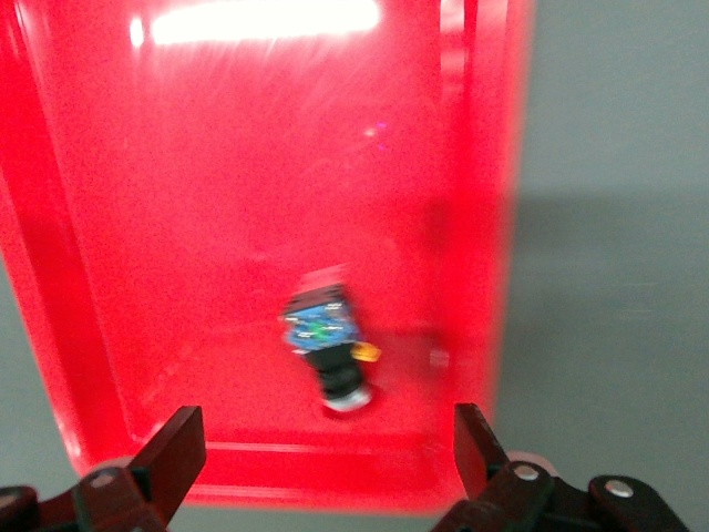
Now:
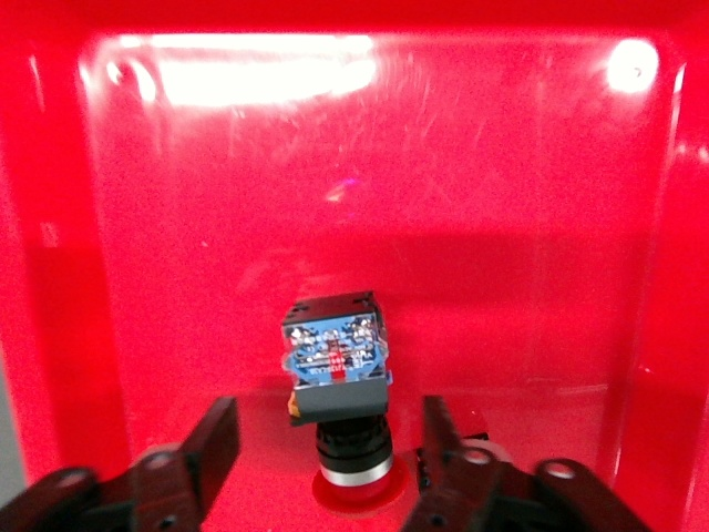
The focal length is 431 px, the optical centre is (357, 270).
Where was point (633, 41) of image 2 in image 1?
out of view
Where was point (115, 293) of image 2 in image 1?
[66, 179]
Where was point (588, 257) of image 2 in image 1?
[405, 141]
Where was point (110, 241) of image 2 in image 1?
[57, 139]
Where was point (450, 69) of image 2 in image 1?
out of view
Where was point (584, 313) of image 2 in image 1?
[407, 185]
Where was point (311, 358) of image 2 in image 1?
moved
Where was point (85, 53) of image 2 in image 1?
out of view
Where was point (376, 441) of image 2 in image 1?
moved
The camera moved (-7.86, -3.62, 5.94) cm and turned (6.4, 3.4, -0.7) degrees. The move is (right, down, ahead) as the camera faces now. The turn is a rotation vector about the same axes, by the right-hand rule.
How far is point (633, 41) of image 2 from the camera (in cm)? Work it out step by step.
Match in image 1: out of view, so can't triangulate
Depth by eye: about 14.9 cm
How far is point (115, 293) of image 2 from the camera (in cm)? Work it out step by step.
Match in image 1: (66, 179)
Lens distortion: small
With the camera's turn undone = (66, 179) rotated by (-6.4, -3.4, 0.7) degrees = (34, 222)
Parallax in x = 34 - 115 = -81 px
Pixels from centre = 34 - 357 = -323 px
Depth = (focal length * move right - pixels from centre * move ahead) / parallax = (431 * (-7.86) - (-323) * 5.94) / (-81) = (-3387.66 - (-1918.62)) / (-81) = -1469.04 / (-81) = 18.1 cm
